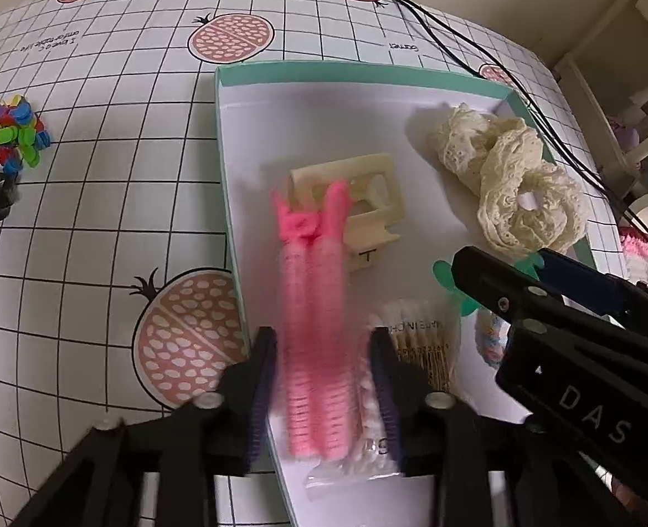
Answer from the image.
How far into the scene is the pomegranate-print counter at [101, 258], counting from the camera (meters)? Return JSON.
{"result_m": 0.145}

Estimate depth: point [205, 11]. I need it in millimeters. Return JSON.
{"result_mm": 211}

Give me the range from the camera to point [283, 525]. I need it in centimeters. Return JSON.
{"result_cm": 12.8}

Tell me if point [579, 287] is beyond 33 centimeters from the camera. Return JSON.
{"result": false}

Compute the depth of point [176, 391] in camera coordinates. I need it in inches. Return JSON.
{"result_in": 5.4}

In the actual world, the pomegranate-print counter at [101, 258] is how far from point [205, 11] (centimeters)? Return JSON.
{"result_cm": 21.5}

